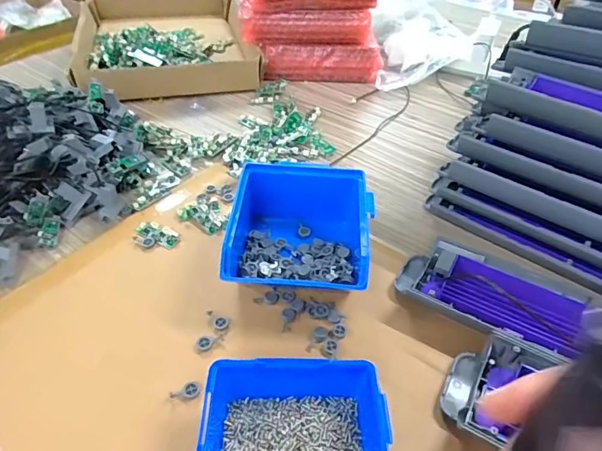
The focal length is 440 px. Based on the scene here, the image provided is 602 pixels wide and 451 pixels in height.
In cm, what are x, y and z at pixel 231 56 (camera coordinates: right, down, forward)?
(-12.6, -30.7, 79.5)

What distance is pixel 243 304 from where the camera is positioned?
380 mm

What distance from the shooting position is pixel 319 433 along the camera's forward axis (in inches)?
11.29

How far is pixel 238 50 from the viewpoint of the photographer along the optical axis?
811 millimetres

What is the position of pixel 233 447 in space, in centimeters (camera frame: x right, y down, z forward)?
(-4.3, 14.1, 28.0)

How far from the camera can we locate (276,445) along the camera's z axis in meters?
0.28

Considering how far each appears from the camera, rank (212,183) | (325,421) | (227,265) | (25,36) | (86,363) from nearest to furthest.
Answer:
1. (325,421)
2. (227,265)
3. (86,363)
4. (212,183)
5. (25,36)

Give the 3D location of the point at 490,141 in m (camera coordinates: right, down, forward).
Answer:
(0.173, -0.076, 0.401)

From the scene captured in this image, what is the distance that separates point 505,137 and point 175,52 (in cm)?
54.5

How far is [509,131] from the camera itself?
0.39 metres

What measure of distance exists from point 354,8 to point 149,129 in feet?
1.21

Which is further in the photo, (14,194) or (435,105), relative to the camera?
(435,105)

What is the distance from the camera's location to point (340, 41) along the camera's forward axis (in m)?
0.71

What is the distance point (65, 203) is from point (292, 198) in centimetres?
24.0

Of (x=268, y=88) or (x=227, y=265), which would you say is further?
(x=268, y=88)

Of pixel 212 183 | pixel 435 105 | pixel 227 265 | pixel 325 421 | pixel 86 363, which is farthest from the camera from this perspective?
pixel 435 105

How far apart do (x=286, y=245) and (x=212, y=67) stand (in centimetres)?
38.1

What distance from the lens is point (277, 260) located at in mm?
405

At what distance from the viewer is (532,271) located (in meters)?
0.41

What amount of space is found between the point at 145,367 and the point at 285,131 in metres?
0.33

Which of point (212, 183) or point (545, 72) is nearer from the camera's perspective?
point (545, 72)

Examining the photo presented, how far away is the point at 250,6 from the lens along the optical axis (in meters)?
0.68

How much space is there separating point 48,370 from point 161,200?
195mm
